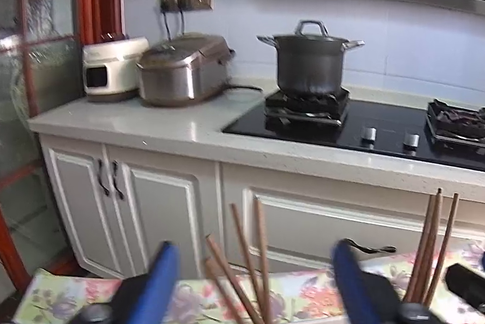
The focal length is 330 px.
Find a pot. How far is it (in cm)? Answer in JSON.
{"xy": [309, 60], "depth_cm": 81.3}
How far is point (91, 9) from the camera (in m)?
1.270
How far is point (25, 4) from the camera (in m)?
0.979
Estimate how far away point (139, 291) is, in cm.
9.3
